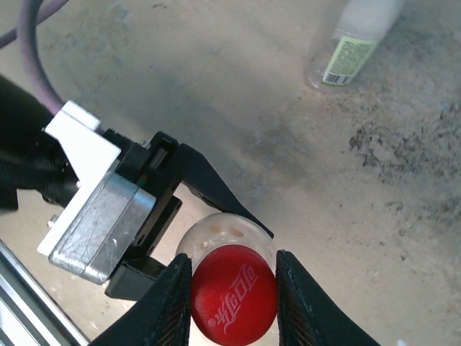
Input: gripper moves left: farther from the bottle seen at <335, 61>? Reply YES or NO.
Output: YES
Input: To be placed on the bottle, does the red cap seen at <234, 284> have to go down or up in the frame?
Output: Up
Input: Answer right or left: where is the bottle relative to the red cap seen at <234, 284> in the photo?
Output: Right
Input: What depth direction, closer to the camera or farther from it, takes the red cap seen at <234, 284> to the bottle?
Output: Farther
